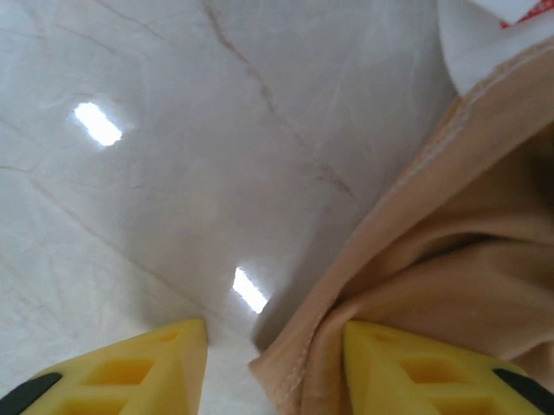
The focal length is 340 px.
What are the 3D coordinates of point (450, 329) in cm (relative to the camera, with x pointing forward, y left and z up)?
(8.5, -4.5, -3.1)

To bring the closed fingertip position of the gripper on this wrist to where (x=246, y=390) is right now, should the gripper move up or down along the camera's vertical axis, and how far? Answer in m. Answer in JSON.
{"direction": "down", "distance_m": 0.021}

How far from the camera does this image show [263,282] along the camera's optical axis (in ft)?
0.281

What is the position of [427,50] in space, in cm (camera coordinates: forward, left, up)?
(6.2, -2.9, 2.9)

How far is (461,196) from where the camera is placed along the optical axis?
7.2 cm

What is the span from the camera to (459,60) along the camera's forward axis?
2.46 inches

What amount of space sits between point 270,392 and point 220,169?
0.068 meters

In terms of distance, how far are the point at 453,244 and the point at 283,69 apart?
0.055 meters

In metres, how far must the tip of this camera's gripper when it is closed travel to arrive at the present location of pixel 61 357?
0.064

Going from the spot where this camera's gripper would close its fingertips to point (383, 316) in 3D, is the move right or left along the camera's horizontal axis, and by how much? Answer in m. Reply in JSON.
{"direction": "right", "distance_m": 0.026}

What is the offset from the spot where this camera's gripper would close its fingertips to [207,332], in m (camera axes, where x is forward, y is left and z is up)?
(0.001, 0.019, 0.001)

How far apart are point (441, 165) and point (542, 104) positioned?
2.0cm

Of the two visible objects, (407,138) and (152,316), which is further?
(152,316)

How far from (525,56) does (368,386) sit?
0.228 ft

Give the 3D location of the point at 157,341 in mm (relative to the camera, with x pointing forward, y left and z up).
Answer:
(77, 26, -30)

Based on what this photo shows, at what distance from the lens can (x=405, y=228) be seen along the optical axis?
0.074m

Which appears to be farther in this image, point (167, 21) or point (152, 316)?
point (152, 316)

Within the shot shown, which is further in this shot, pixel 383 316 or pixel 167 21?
pixel 383 316

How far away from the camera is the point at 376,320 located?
0.082 metres

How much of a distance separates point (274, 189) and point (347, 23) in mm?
35

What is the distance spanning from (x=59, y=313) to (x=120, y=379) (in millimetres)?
34

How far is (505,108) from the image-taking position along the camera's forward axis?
0.063m

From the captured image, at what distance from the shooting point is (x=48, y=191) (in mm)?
76

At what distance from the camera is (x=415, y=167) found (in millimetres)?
69

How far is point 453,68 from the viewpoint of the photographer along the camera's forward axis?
0.063 m
